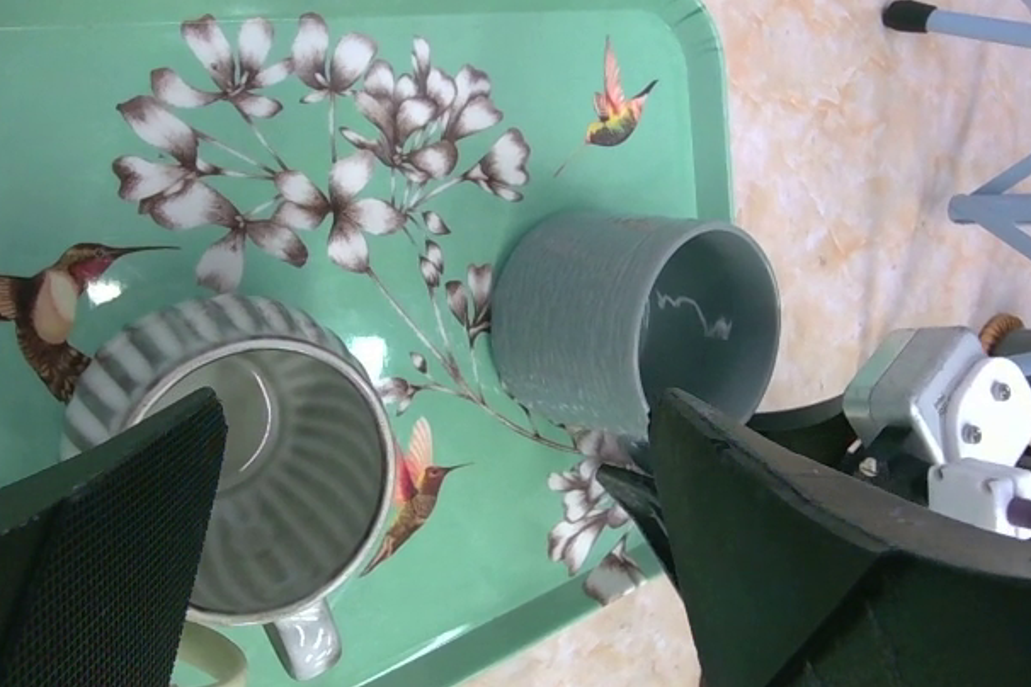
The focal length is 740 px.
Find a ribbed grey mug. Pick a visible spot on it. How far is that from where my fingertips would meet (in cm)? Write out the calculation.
Where the fingertips would meet: at (435, 408), depth ≈ 14.9 cm
Ribbed grey mug: at (637, 296), depth ≈ 27.1 cm
Ahead = object depth - fingertip depth = 27.1 - 14.9 = 12.2 cm
Right of the fingertips ≈ 7.4 cm
Down from the fingertips ≈ -2.5 cm
Total distance = sqrt(ahead^2 + right^2 + down^2) = sqrt(12.2^2 + 7.4^2 + (-2.5)^2) = 14.5 cm
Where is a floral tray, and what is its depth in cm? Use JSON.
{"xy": [320, 130], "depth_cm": 28.9}
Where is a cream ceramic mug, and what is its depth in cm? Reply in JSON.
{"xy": [225, 665], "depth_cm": 21.7}
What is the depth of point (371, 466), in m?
0.24
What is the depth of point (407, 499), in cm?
32.8
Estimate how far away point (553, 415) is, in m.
0.34
